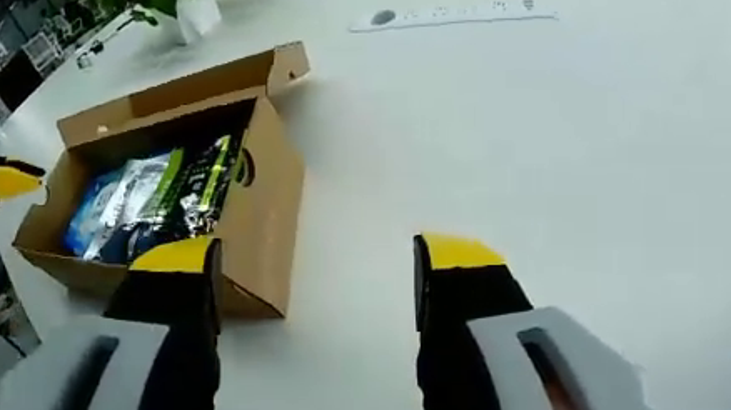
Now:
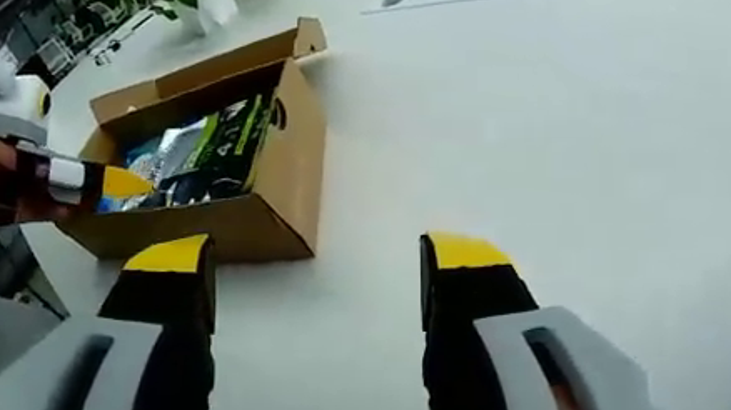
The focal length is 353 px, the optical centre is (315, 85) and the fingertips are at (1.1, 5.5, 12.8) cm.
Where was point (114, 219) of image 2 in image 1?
[75, 263]
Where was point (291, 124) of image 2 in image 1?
[259, 176]
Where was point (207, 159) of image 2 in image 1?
[170, 209]
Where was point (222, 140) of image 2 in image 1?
[186, 189]
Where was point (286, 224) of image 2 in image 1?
[251, 294]
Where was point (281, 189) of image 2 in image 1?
[245, 256]
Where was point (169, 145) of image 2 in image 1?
[134, 182]
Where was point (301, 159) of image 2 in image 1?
[271, 212]
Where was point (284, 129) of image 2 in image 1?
[251, 184]
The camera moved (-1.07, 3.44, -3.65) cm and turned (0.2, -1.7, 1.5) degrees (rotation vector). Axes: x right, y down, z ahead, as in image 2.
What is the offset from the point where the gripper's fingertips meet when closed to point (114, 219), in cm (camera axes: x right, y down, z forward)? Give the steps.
In image 1: (75, 263)
Lens distortion: too large to triangulate
Estimated depth ≈ 25.4 cm
Right of the camera ≈ -17.4 cm
Down from the camera ≈ 11.6 cm
From the fingertips = (right, down, depth) - fingertips = (-17.4, 11.6, 25.4) - (1.1, 5.5, 12.8) = (-18.5, 6.1, 12.6) cm
Between the fingers? no
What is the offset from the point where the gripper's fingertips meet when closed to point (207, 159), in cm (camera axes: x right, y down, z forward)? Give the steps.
In image 1: (170, 209)
Lens distortion: too large to triangulate
Estimated depth ≈ 27.5 cm
Right of the camera ≈ -8.8 cm
Down from the camera ≈ 6.0 cm
From the fingertips = (right, down, depth) - fingertips = (-8.8, 6.0, 27.5) - (1.1, 5.5, 12.8) = (-9.9, 0.5, 14.7) cm
Between the fingers? no
